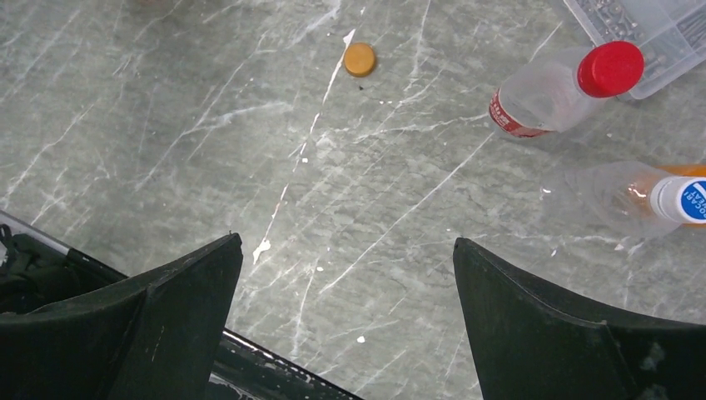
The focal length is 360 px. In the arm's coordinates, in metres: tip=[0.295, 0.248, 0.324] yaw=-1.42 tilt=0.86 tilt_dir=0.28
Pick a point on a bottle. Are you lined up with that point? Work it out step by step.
Bottle: pixel (631, 196)
Going straight down, the gripper lands at: (394, 207)
Gap right in the image ≈ 0.274 m
Gap up in the image ≈ 0.014 m
Image right, in the arm's axes = (cos(yaw), sin(yaw)) = (cos(-1.42), sin(-1.42)) = (0.150, -0.989)
Image up, in the arm's axes = (-sin(yaw), cos(yaw)) = (0.989, 0.150)
Move = gap right · image right + gap up · image up = 0.274 · (0.150, -0.989) + 0.014 · (0.989, 0.150) = (0.055, -0.269) m
Target = tip + move = (0.295, 0.248) + (0.055, -0.269) = (0.350, -0.021) m
Distance to move = √(0.055² + (-0.269)²) = 0.275 m
Lined up (within 0.02 m)? 0.275 ≥ 0.02, so no
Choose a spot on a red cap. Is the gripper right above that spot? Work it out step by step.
Red cap: pixel (611, 68)
Going straight down, the gripper lands at: (394, 207)
Gap right in the image ≈ 0.144 m
Gap up in the image ≈ 0.093 m
Image right, in the arm's axes = (cos(yaw), sin(yaw)) = (cos(-1.42), sin(-1.42)) = (0.150, -0.989)
Image up, in the arm's axes = (-sin(yaw), cos(yaw)) = (0.989, 0.150)
Move = gap right · image right + gap up · image up = 0.144 · (0.150, -0.989) + 0.093 · (0.989, 0.150) = (0.114, -0.128) m
Target = tip + move = (0.295, 0.248) + (0.114, -0.128) = (0.409, 0.120) m
Distance to move = √(0.114² + (-0.128)²) = 0.171 m
Lined up (within 0.02 m)? 0.171 ≥ 0.02, so no
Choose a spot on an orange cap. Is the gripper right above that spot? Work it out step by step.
Orange cap: pixel (359, 57)
Going straight down, the gripper lands at: (394, 207)
Gap right in the image ≈ -0.042 m
Gap up in the image ≈ 0.185 m
Image right, in the arm's axes = (cos(yaw), sin(yaw)) = (cos(-1.42), sin(-1.42)) = (0.150, -0.989)
Image up, in the arm's axes = (-sin(yaw), cos(yaw)) = (0.989, 0.150)
Move = gap right · image right + gap up · image up = -0.042 · (0.150, -0.989) + 0.185 · (0.989, 0.150) = (0.177, 0.069) m
Target = tip + move = (0.295, 0.248) + (0.177, 0.069) = (0.472, 0.317) m
Distance to move = √(0.177² + 0.069²) = 0.190 m
Lined up (within 0.02 m)? 0.190 ≥ 0.02, so no
